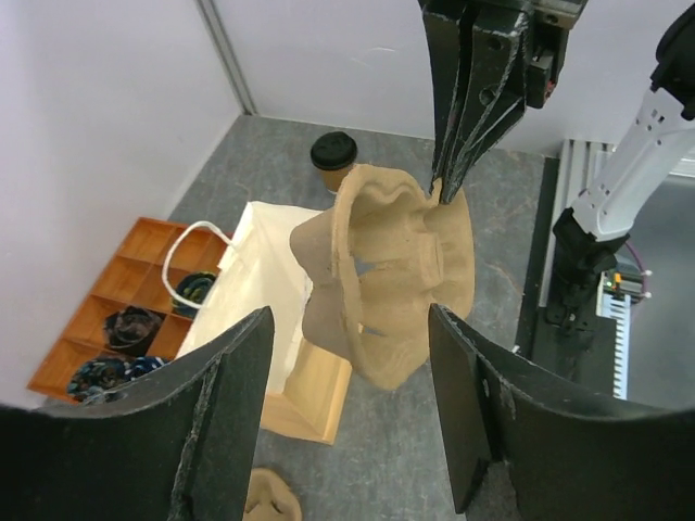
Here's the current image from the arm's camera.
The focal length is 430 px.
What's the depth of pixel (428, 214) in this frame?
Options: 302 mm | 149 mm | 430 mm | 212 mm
302 mm
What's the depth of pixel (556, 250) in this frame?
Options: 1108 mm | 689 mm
689 mm
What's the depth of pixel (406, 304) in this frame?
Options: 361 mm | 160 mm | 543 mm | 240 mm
240 mm
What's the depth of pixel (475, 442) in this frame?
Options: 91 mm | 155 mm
91 mm
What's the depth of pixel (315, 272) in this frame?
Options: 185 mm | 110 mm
185 mm
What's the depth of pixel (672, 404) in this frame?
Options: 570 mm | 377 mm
570 mm
